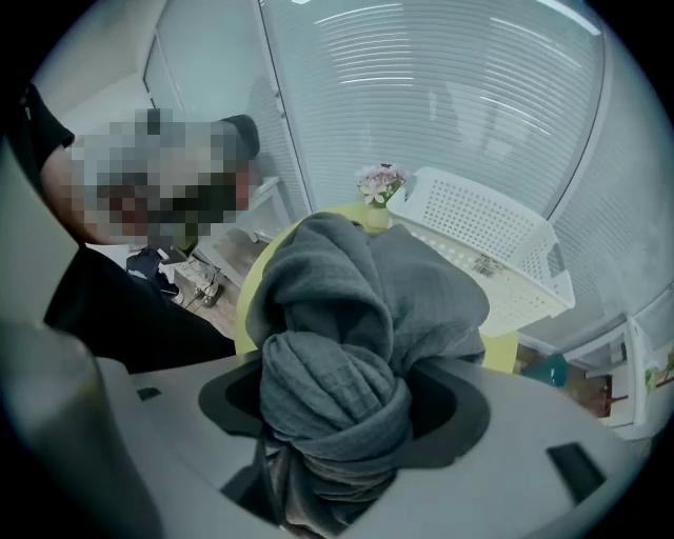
The surface at (266, 156) lies at roughly 75 cm from the camera.
For the surface at (210, 312) versus the surface at (245, 263), closer to the camera is the surface at (210, 312).
The actual distance between the surface at (258, 219) and the surface at (258, 240) is close to 38 cm.
